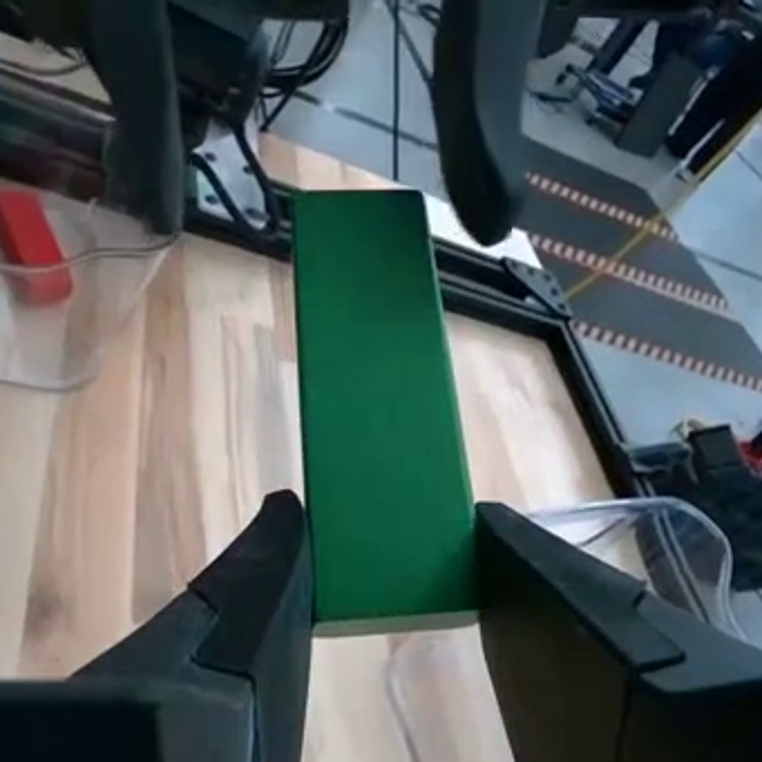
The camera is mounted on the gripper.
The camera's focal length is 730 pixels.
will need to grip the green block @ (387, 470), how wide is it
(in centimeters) roughly 2.4 cm
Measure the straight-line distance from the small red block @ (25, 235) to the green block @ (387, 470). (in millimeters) roughly 366 mm
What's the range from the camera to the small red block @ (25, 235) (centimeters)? roughly 40.7 cm
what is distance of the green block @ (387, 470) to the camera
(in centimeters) roughly 10.6 cm
